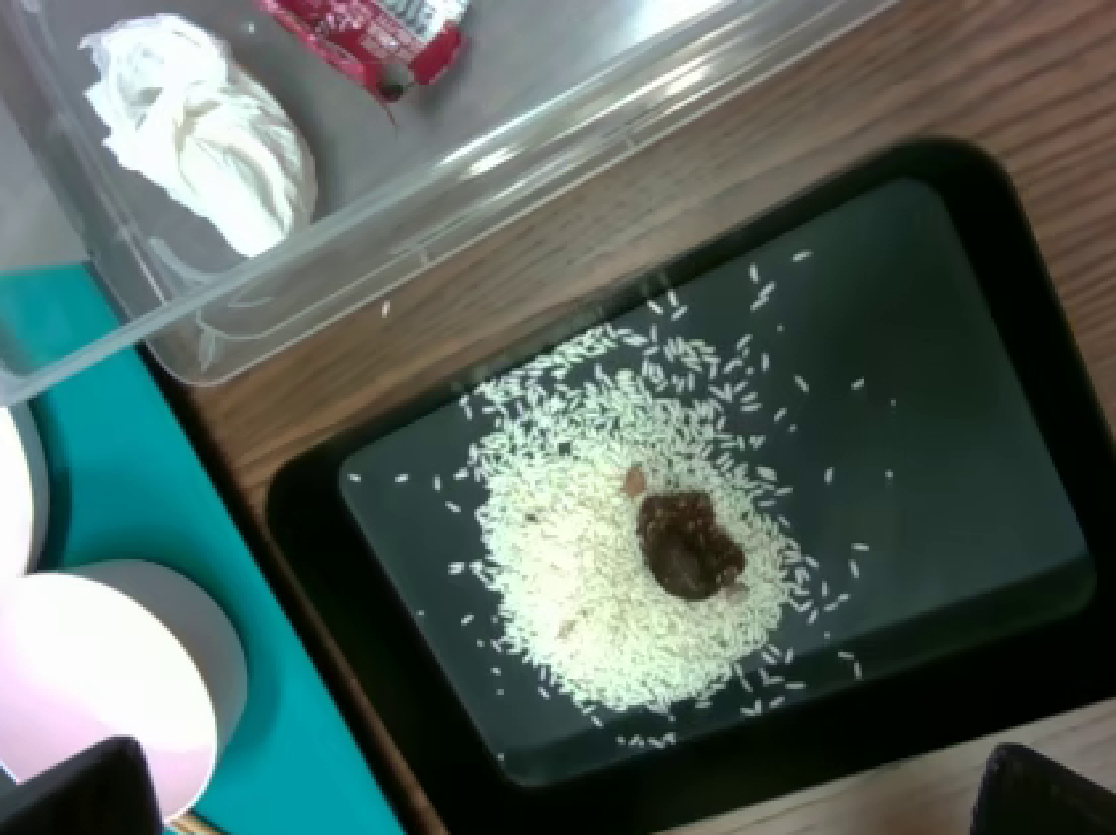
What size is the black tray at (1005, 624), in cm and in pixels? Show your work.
Physical size ≈ 28.3 cm
Opposite edges: (390, 730), (1087, 381)
Apparent size = √((1087 - 390)² + (730 - 381)²) = 779 px
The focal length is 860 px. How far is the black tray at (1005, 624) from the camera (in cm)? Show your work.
Distance = focal length × physical size / apparent size = 860 × 28.3 / 779 = 31.2 cm
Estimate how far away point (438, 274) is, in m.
0.322
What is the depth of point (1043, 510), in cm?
29.7
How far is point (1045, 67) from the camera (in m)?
0.262
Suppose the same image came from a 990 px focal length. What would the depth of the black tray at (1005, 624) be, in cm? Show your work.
Distance = focal length × physical size / apparent size = 990 × 28.3 / 779 = 36.0 cm
